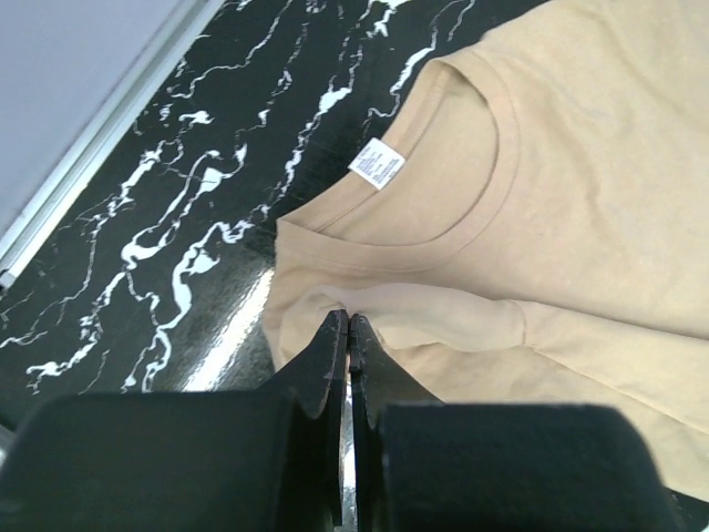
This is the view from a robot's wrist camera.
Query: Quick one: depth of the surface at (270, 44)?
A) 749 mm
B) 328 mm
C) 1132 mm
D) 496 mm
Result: B
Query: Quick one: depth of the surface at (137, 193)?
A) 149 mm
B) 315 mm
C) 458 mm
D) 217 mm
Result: B
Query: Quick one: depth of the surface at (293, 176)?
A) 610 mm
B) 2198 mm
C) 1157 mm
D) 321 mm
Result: D
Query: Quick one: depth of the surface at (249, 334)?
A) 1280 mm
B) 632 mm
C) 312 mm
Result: C
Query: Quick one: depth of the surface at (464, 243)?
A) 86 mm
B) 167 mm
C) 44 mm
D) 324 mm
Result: D
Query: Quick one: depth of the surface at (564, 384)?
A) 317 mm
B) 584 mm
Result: A
